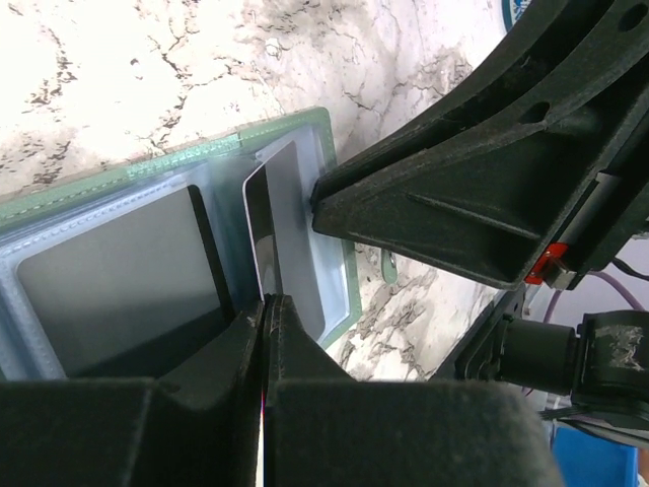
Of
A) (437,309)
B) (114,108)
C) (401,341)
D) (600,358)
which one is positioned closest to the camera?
(114,108)

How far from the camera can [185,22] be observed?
5.22 inches

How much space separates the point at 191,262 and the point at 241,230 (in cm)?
2.4

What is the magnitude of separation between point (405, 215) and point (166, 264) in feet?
0.287

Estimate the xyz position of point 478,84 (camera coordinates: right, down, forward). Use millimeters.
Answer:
(57, -60, 170)

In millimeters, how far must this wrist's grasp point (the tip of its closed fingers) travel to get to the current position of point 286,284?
22

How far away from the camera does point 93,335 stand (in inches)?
4.34

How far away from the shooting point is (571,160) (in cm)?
15.1

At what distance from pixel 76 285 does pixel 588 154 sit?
0.513 ft

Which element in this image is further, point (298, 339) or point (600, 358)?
point (600, 358)

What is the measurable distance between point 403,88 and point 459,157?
11.9cm

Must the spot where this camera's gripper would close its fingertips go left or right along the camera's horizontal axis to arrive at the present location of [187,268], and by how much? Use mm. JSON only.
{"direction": "left", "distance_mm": 23}

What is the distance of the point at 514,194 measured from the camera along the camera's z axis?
0.536ft

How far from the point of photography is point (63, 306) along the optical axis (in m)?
0.104

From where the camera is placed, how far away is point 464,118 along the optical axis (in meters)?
0.172

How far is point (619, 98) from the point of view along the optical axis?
13.8cm

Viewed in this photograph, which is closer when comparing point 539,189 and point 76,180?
point 76,180

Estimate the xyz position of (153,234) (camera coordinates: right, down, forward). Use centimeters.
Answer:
(-4.9, -0.2, 12.3)

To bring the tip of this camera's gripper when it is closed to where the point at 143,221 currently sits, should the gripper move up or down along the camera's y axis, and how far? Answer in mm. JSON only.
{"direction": "up", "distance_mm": 27}

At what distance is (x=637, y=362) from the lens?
1.134ft

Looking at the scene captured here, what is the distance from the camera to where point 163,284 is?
12.7cm

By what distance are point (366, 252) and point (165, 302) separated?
0.126 m

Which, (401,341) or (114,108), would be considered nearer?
(114,108)

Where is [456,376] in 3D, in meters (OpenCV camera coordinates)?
(0.106, 0.108, 0.362)

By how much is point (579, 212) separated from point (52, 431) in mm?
172

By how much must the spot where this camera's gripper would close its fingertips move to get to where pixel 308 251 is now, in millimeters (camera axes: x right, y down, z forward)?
(12, -17, 38)

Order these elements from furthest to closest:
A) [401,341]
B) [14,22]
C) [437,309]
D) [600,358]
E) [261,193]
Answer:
[600,358], [437,309], [401,341], [261,193], [14,22]
